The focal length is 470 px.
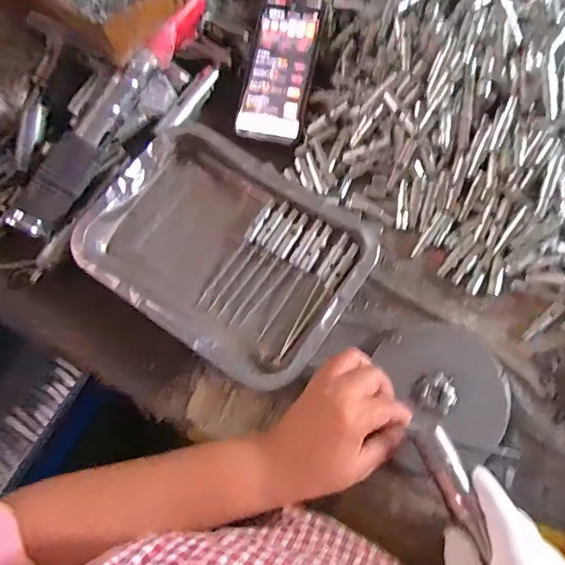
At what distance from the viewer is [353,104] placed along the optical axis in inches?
19.11

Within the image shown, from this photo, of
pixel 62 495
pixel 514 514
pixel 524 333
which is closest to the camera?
pixel 514 514

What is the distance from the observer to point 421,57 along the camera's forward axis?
0.45 meters

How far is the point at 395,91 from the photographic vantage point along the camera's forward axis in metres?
0.45

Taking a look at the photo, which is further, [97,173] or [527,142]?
[97,173]

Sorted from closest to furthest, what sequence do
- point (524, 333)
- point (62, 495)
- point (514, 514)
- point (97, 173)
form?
point (514, 514) < point (62, 495) < point (524, 333) < point (97, 173)

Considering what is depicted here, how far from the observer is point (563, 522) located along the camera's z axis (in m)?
0.38

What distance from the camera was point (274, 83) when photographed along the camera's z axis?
0.50 meters

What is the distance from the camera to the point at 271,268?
0.47 metres

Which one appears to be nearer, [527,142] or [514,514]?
[514,514]

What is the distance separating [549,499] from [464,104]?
360mm

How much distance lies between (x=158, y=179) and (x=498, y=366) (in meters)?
0.38

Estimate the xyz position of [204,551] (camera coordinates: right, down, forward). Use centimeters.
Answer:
(-4.3, 15.5, 28.8)

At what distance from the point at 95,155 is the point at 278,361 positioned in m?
0.28

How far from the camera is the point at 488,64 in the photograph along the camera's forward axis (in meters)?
0.42

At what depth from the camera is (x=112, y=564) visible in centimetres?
26.6

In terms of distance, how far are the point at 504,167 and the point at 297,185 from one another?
20.3 cm

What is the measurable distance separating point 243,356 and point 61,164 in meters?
0.26

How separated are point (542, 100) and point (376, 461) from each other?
13.89 inches

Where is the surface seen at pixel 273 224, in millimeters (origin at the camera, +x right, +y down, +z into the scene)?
(-7, -59, 481)

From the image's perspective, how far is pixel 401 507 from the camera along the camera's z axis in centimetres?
40.3

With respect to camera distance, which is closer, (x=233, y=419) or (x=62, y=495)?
(x=62, y=495)

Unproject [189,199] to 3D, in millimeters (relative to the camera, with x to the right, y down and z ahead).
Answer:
(-94, -88, 503)
